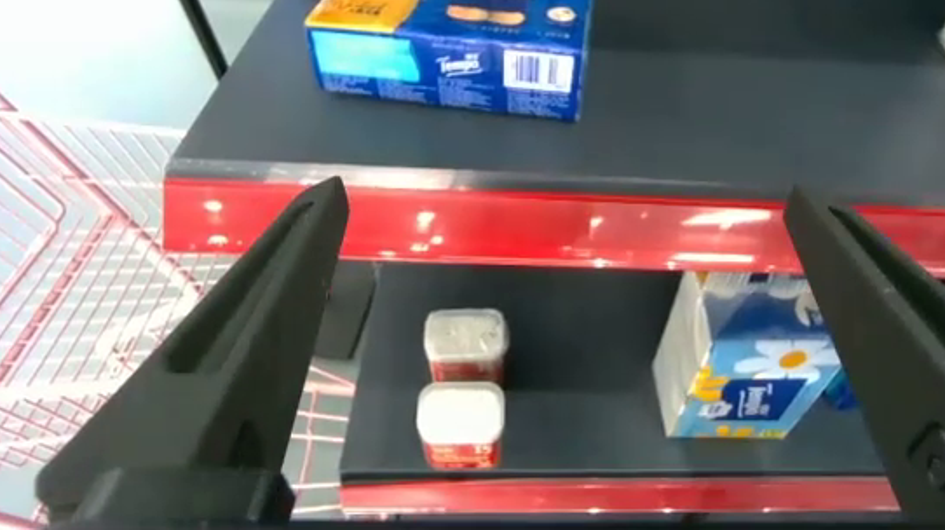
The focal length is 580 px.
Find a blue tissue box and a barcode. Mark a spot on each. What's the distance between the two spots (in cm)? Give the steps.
Blue tissue box: at (450, 16), depth ≈ 33.0 cm
Barcode: at (532, 74), depth ≈ 32.7 cm
Gap across the image ≈ 5.8 cm
Depth gap = 33.0 - 32.7 = 0.3 cm
Straight-line distance = √(gap across the image² + depth gap²) = √(5.8² + 0.3²) = 5.8 cm
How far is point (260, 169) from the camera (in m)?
0.305
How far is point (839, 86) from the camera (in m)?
0.394
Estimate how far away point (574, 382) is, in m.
0.698
